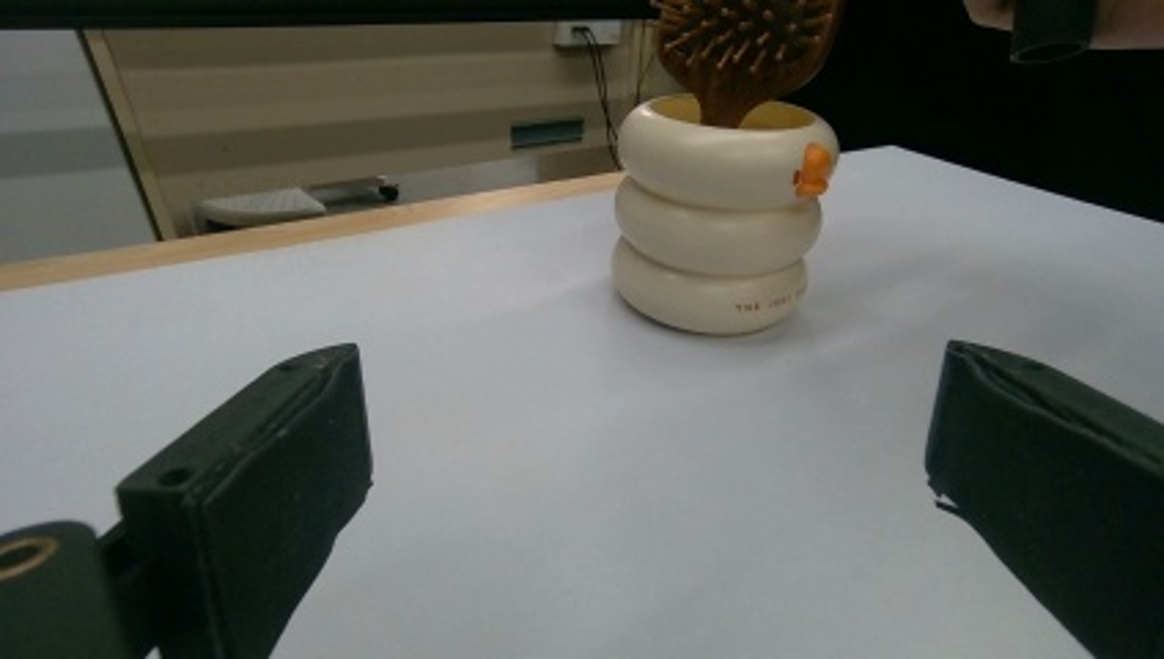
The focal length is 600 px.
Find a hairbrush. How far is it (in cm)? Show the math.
Position in the image: (742, 48)
Edges: (662, 64), (822, 64)
Size in pixels = 822 − 662 = 160 px
Physical size ≈ 7.1 cm
Distance = focal length × physical size / size in pixels = 600 × 7.1 / 160 = 26.6 cm
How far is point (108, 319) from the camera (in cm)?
29.2
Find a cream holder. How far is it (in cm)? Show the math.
Position in the image: (717, 207)
Edges: (713, 334), (731, 131)
Size in pixels = √((731 − 713)² + (334 − 131)²) = 204 px
Physical size ≈ 9.3 cm
Distance = focal length × physical size / size in pixels = 600 × 9.3 / 204 = 27.4 cm
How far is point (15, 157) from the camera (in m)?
1.019
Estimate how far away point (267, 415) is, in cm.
6.7
